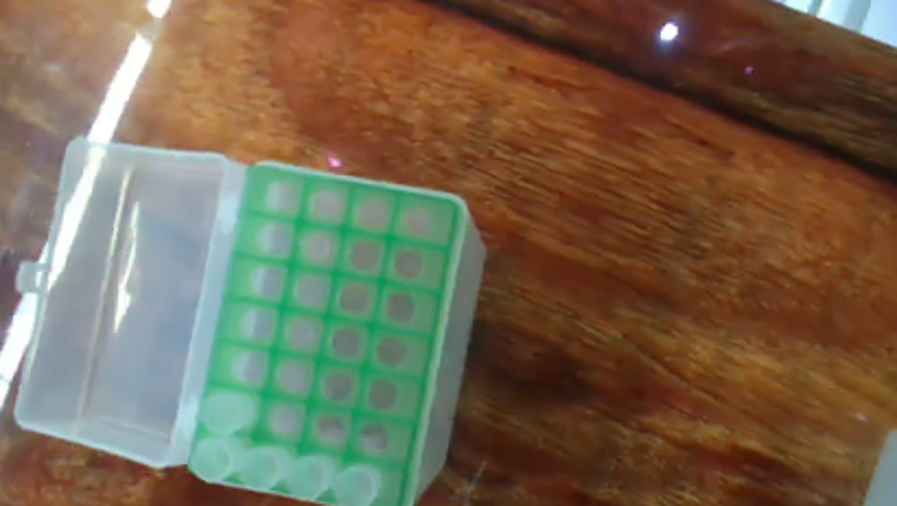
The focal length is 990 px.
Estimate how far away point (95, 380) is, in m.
0.459
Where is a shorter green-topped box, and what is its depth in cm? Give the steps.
Pixel: (259, 360)
Endpoints: (212, 480), (272, 163)
Apparent span = √((272 − 212)² + (480 − 163)²) = 323 px
Real span ≈ 12.1 cm
Depth = focal length × real span / apparent span = 990 × 12.1 / 323 = 37.1 cm
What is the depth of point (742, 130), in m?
0.502
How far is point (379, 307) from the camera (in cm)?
37.3
